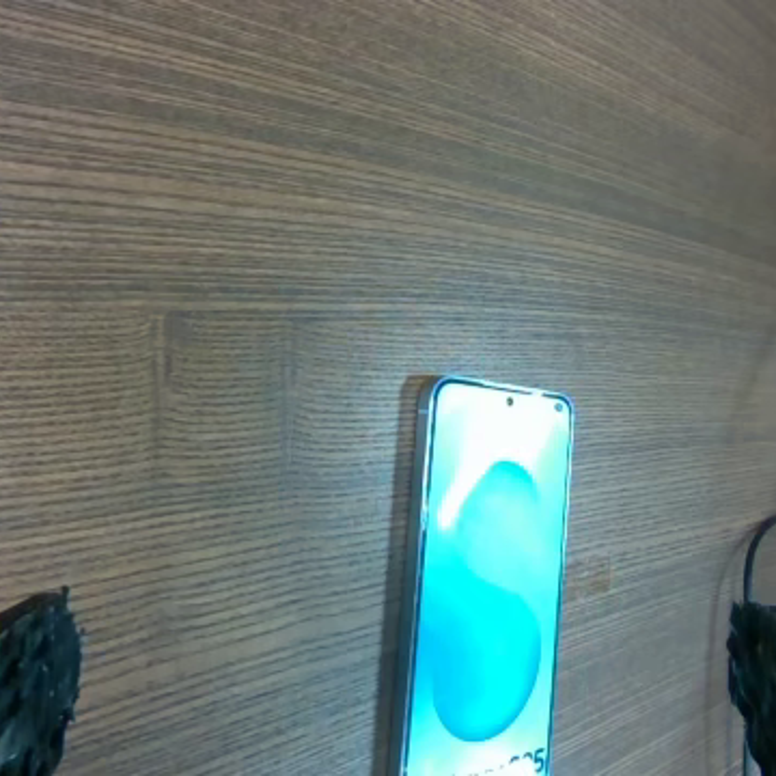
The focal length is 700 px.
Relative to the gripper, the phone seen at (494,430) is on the right.
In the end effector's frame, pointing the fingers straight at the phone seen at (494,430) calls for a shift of 0.03 meters right and 0.05 meters down.
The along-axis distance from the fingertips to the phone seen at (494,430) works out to 0.14 meters.
